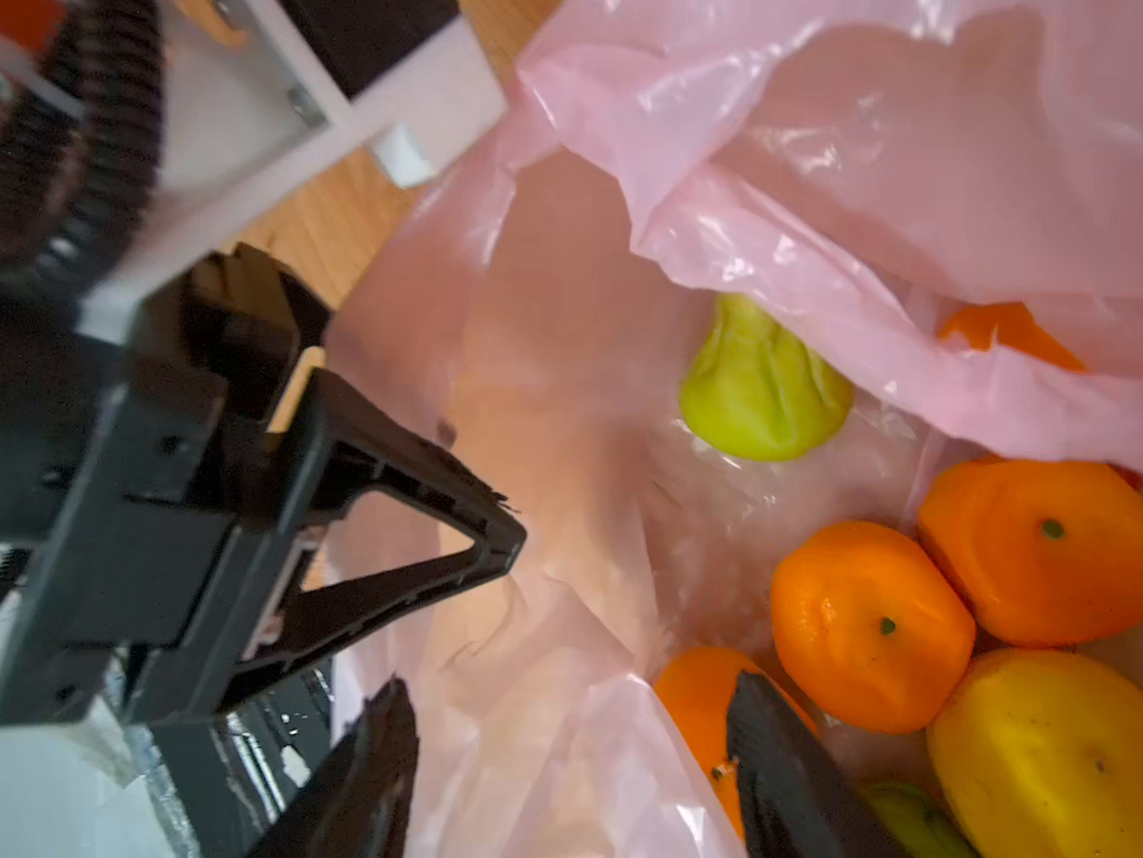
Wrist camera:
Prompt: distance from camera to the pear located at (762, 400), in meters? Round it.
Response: Looks like 0.22m.

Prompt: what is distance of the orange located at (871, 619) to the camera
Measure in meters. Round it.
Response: Close to 0.20m.

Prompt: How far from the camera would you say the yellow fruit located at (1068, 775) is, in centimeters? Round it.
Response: The depth is 16cm.

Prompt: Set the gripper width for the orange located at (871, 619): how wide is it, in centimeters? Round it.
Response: 6cm wide.

